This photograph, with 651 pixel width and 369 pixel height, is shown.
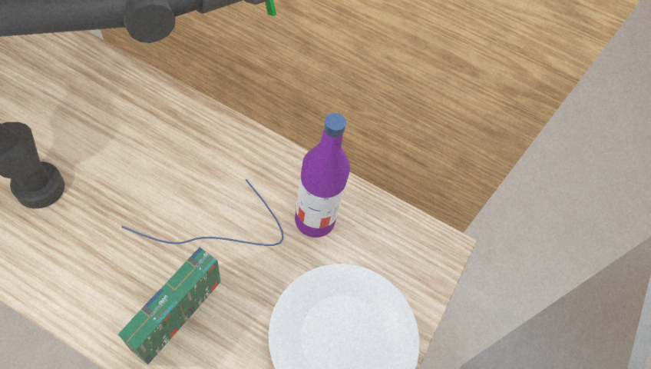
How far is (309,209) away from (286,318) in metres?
0.184

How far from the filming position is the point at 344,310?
0.931 m

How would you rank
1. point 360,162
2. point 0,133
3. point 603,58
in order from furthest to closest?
1. point 603,58
2. point 360,162
3. point 0,133

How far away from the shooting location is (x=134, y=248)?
94.9 centimetres

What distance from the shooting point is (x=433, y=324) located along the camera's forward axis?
0.940 metres

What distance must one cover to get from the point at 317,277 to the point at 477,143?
0.481m

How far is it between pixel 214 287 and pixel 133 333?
16.9cm

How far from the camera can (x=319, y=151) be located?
0.811 m

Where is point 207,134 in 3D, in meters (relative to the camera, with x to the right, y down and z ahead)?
(-0.234, -0.098, 1.085)

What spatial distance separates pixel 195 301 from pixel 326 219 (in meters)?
0.255

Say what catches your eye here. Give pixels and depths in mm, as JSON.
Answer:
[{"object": "bottle", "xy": [322, 181], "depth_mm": 833}, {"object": "box", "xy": [171, 306], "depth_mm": 808}]

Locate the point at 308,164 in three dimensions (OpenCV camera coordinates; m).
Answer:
(-0.026, -0.030, 0.837)

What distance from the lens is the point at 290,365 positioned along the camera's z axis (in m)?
0.867

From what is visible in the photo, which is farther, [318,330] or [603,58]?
[603,58]

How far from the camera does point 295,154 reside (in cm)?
108.5

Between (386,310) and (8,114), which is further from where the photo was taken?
(8,114)

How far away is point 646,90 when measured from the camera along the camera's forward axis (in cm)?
221.0

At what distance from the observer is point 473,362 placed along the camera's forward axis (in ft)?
4.753
